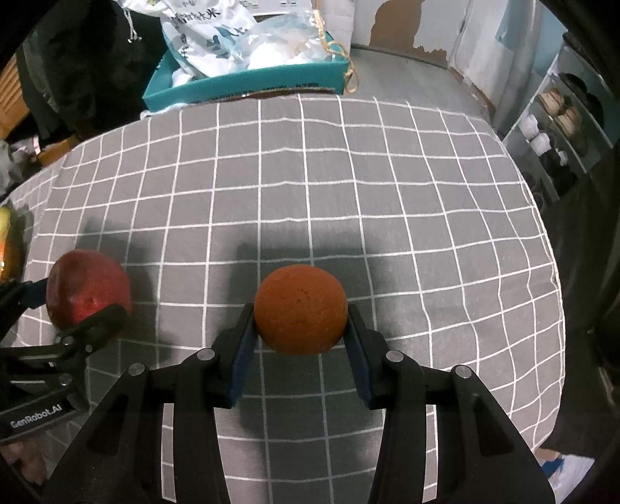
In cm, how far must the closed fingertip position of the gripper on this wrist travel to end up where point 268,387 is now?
6.0

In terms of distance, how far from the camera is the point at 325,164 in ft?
0.645

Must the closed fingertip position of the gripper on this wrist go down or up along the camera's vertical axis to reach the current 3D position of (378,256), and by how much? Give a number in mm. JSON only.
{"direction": "up", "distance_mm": 32}

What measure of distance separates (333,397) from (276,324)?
0.284 ft

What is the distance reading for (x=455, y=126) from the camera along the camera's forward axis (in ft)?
0.662

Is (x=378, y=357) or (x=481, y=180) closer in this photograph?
(x=378, y=357)

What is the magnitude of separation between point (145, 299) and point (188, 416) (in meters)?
0.150

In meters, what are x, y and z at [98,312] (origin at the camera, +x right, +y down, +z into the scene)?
(-0.115, 0.035, 0.097)

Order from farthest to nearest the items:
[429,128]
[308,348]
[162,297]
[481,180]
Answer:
1. [429,128]
2. [481,180]
3. [162,297]
4. [308,348]

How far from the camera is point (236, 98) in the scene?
322mm

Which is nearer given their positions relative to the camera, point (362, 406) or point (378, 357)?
point (378, 357)

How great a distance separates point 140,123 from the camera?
0.193 m

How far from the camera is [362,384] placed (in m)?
0.067

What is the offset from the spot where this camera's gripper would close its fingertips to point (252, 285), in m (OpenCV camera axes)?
(-0.035, -0.011, 0.039)

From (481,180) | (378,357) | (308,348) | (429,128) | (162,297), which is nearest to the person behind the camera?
(378,357)

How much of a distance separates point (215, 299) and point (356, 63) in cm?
134.2

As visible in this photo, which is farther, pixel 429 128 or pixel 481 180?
pixel 429 128

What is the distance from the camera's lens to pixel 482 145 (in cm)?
19.1

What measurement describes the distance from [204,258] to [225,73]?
0.358m

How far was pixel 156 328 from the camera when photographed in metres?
0.152

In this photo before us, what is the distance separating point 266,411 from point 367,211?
0.168 meters

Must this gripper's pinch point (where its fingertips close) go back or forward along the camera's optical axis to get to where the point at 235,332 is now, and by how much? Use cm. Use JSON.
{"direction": "back", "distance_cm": 4.5}

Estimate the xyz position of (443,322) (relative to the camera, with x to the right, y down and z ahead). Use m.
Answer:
(0.108, 0.054, 0.150)

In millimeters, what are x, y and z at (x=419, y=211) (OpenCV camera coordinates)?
(102, -33, 185)

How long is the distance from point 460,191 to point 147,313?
294 millimetres

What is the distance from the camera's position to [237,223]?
184mm

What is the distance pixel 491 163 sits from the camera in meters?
0.185
